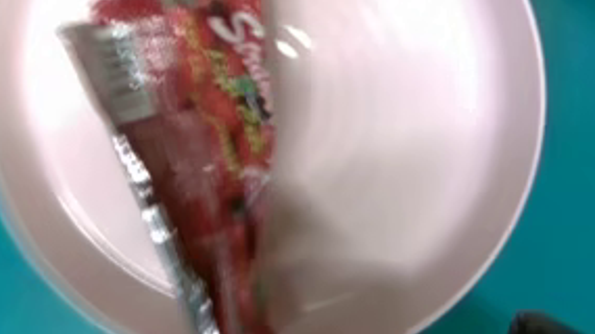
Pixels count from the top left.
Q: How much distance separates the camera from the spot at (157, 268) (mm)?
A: approx. 254 millimetres
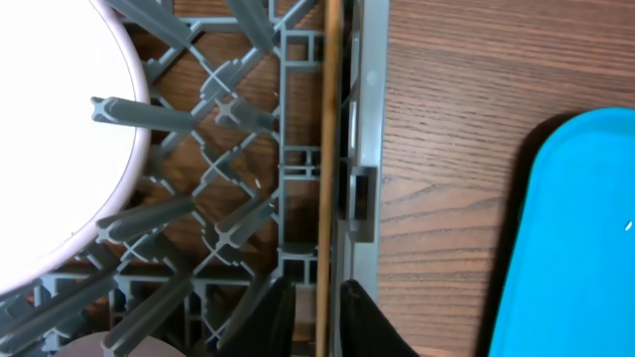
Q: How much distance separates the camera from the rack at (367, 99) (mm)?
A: approx. 118 millimetres
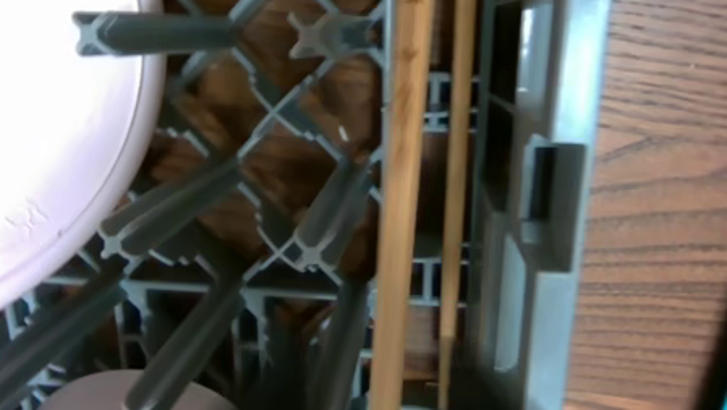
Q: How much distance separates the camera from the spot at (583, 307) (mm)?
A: approx. 228 millimetres
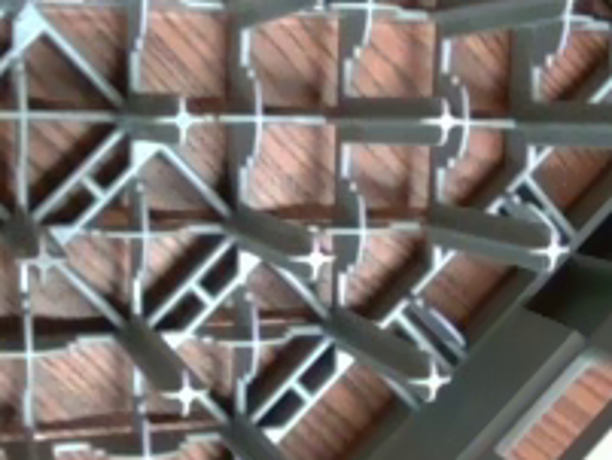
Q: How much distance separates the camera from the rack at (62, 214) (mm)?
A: approx. 331 millimetres
